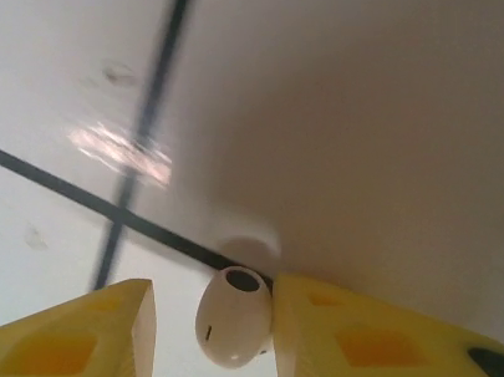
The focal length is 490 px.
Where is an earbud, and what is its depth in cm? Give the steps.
Position in the image: (233, 315)
Endpoints: (230, 367), (237, 267)
Apparent size = √((237 − 230)² + (367 − 267)²) = 100 px
Real size ≈ 1.9 cm
Depth = focal length × real size / apparent size = 490 × 1.9 / 100 = 9.3 cm
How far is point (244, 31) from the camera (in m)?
0.083
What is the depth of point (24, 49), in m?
0.098
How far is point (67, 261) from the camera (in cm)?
11.4
